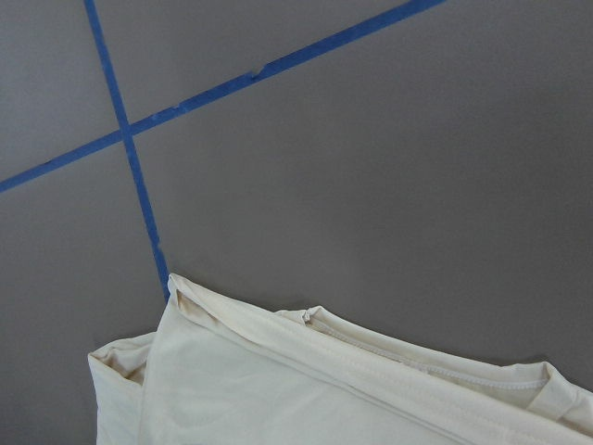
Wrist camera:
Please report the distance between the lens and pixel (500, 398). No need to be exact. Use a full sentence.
The camera sees pixel (500, 398) at a depth of 28 cm.
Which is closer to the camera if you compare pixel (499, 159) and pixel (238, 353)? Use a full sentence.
The nearer to the camera, of pixel (499, 159) and pixel (238, 353), is pixel (499, 159).
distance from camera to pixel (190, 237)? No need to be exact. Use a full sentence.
The camera sees pixel (190, 237) at a depth of 35 cm.
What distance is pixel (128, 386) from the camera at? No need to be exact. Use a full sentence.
Pixel (128, 386) is at a depth of 37 cm.
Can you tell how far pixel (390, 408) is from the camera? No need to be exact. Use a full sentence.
In this image, the depth of pixel (390, 408) is roughly 30 cm.
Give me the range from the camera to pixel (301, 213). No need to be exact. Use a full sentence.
In this image, the depth of pixel (301, 213) is roughly 32 cm.
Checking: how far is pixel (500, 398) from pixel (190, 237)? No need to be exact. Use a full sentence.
Pixel (500, 398) and pixel (190, 237) sit about 25 cm from each other.
